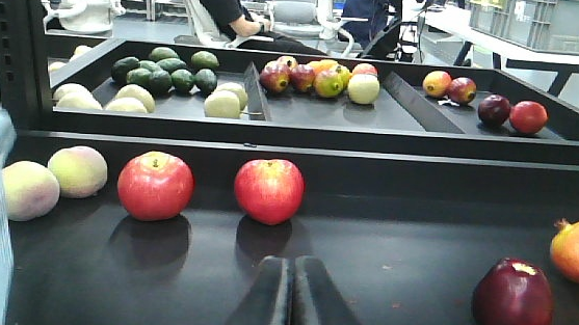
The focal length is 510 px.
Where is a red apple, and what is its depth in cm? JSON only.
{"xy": [155, 183], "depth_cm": 67.8}
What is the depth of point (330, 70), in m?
1.424
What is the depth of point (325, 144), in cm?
93.9
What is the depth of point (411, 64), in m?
1.620
